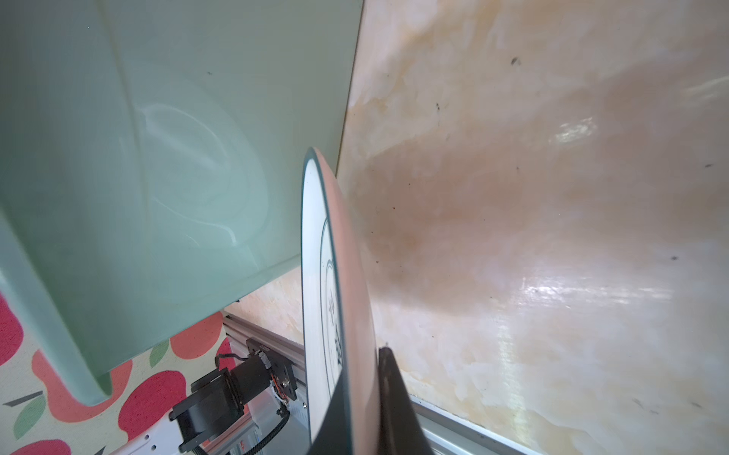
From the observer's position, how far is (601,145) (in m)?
0.114

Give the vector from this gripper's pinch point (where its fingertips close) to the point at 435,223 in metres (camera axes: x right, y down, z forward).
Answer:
(0.049, -0.046, 0.086)

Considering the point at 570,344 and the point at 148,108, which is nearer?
the point at 148,108

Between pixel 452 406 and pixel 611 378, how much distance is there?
0.118 meters

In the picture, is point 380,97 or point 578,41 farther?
point 380,97

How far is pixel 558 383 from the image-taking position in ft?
0.485

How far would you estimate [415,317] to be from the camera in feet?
0.690

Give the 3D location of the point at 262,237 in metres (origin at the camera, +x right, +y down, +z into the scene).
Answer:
(-0.084, 0.015, 0.202)

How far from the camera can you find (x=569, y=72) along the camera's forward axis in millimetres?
115

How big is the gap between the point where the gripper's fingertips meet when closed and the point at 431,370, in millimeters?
149

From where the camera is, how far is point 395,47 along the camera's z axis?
0.172 m

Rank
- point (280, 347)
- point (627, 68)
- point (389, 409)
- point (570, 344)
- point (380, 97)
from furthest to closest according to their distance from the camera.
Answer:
point (280, 347) > point (380, 97) > point (570, 344) > point (627, 68) > point (389, 409)

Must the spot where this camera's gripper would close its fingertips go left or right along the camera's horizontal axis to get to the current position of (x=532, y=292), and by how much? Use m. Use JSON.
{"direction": "right", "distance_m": 0.095}

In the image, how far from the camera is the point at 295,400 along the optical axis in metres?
0.459

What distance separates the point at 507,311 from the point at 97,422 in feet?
2.839

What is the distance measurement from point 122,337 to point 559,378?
0.254 metres

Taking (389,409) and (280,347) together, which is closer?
(389,409)

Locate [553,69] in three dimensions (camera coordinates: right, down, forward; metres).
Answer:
(0.086, -0.065, 0.119)

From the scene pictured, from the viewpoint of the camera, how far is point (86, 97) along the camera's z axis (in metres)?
0.096

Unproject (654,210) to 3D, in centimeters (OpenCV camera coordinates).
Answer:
(12.0, -0.3, 10.7)

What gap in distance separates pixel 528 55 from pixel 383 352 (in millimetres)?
143

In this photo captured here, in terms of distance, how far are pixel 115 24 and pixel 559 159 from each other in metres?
0.193

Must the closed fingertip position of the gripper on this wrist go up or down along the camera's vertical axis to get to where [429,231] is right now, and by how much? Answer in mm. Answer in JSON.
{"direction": "up", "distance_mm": 41}

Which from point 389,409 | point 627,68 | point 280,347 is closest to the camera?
point 389,409

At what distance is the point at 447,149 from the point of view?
162 mm

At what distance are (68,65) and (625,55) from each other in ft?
0.689

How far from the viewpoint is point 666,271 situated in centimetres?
10.8
